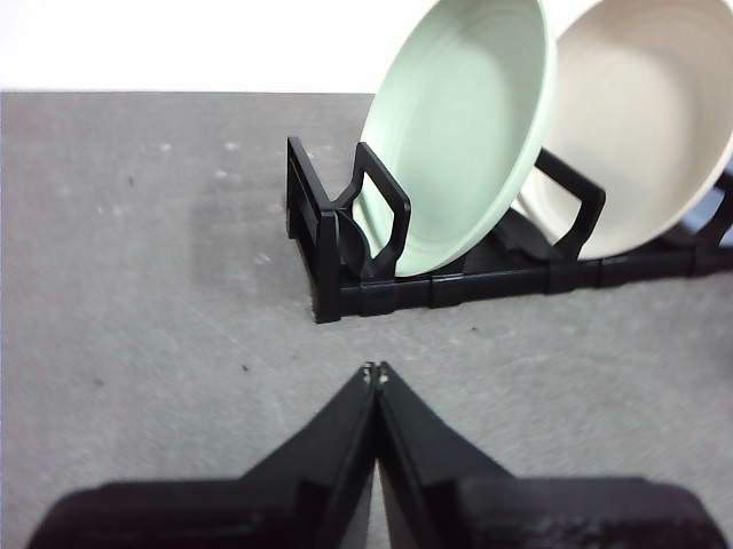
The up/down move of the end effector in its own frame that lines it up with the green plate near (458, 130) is 4.0cm up.
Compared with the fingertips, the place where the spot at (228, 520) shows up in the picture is lower.
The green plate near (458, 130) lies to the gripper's right.
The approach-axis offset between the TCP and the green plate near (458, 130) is 25.1cm.
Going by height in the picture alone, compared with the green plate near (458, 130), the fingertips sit lower.
